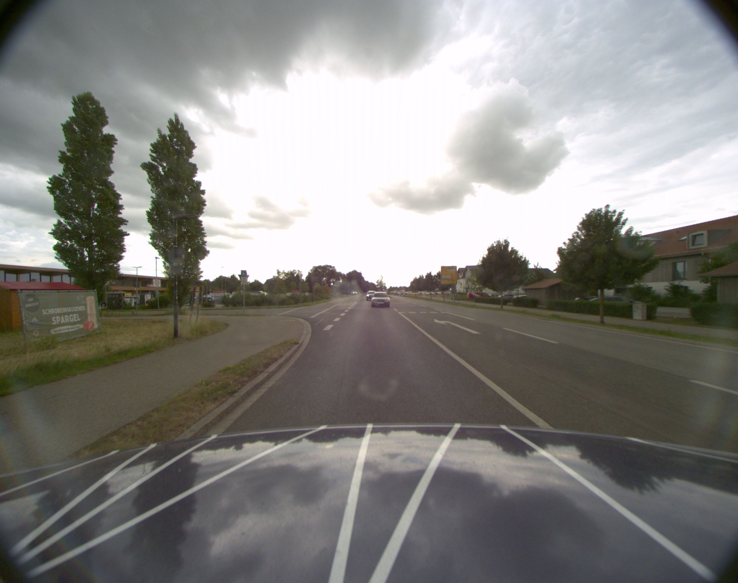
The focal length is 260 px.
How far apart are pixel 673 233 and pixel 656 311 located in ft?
69.3

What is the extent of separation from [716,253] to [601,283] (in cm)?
1004

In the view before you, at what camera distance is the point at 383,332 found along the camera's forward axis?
1004 cm

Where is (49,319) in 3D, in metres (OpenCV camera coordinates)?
(-10.93, 0.84, 8.82)

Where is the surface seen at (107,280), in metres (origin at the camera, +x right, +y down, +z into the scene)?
(-20.85, -1.12, 20.54)

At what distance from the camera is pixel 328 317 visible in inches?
633

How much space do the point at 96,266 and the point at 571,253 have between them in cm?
3324

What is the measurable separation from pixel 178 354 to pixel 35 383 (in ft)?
8.38

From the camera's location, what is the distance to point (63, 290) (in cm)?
1429

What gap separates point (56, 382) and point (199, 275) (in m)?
17.1

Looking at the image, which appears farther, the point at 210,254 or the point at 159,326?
the point at 210,254

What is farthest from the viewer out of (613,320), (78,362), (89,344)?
(613,320)

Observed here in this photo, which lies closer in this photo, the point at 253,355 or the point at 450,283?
the point at 253,355

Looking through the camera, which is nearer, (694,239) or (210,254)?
(210,254)

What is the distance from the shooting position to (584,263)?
14431 millimetres

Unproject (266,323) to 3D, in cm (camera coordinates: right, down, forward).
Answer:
(-557, 157, 1385)

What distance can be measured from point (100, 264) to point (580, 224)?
34404 mm

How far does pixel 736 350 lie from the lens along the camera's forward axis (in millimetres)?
7276

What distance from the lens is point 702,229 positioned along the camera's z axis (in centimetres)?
2766

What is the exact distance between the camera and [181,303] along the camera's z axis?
19774 millimetres

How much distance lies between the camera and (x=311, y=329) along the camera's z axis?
11709mm

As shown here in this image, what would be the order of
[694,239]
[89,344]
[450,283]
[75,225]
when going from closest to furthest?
[89,344] < [75,225] < [694,239] < [450,283]

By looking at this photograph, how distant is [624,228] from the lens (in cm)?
1450
